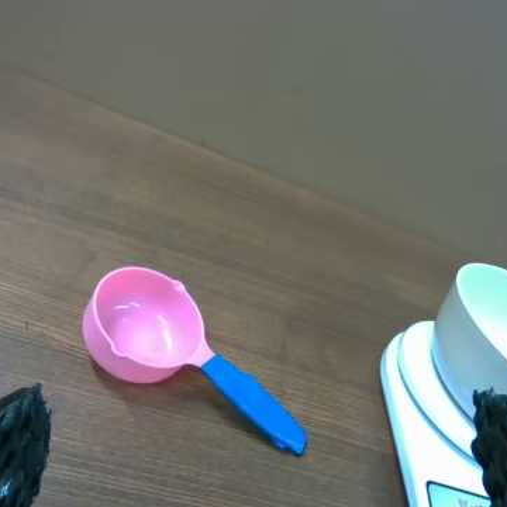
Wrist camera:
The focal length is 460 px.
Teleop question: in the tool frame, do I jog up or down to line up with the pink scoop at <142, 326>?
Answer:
down
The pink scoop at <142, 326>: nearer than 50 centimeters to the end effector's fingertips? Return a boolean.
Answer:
true
